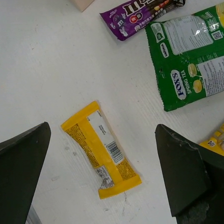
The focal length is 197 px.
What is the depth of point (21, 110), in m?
0.328
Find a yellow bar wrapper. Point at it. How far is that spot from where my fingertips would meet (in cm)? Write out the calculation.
Where the fingertips would meet: pixel (102, 128), depth: about 14.9 cm
Yellow bar wrapper: pixel (100, 156), depth: about 28.0 cm
Ahead = object depth - fingertip depth = 28.0 - 14.9 = 13.1 cm
Right of the fingertips: about -0.8 cm
Down from the fingertips: about 5.5 cm
Straight-line distance = sqrt(ahead^2 + right^2 + down^2) = sqrt(13.1^2 + (-0.8)^2 + 5.5^2) = 14.2 cm
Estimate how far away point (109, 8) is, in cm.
31.7
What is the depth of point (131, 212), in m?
0.298
